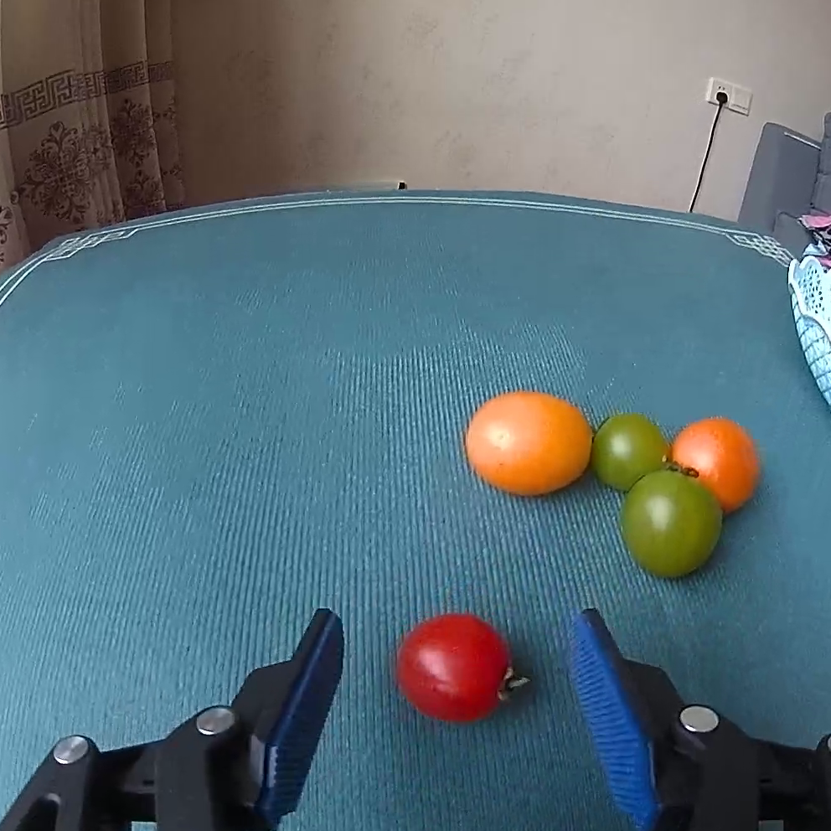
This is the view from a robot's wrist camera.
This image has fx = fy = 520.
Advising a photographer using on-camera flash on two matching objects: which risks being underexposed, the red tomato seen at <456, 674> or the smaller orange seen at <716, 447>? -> the smaller orange
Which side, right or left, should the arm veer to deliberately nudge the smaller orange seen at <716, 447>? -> right
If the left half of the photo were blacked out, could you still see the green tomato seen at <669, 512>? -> yes
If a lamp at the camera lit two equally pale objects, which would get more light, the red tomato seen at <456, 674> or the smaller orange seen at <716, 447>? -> the red tomato
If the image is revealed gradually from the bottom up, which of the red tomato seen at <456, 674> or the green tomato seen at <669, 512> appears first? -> the red tomato
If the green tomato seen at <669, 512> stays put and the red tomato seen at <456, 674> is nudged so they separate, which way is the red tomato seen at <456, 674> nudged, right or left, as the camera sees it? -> left
